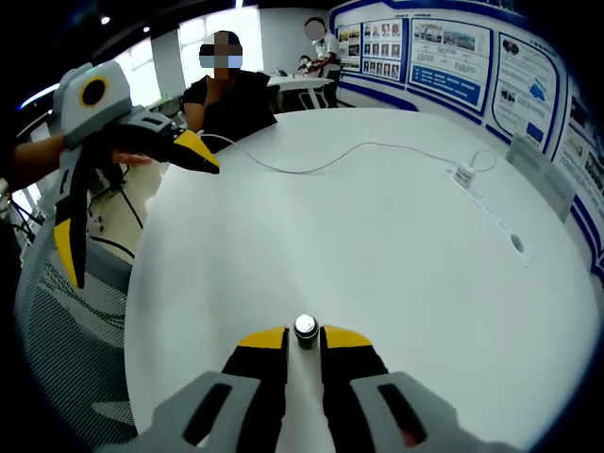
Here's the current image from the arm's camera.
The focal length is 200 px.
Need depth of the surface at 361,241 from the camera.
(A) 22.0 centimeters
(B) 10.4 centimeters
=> (A)
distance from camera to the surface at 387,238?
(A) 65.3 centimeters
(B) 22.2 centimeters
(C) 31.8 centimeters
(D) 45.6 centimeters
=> (B)
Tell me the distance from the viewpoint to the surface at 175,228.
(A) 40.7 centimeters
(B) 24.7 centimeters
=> (B)
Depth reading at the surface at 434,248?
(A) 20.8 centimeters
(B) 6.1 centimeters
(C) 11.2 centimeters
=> (A)
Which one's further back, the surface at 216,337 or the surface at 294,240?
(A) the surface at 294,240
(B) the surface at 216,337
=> (A)
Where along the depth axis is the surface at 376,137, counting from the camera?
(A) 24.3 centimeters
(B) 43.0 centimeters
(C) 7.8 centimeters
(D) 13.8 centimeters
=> (B)
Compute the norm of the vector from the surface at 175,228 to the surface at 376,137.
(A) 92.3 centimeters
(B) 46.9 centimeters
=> (B)
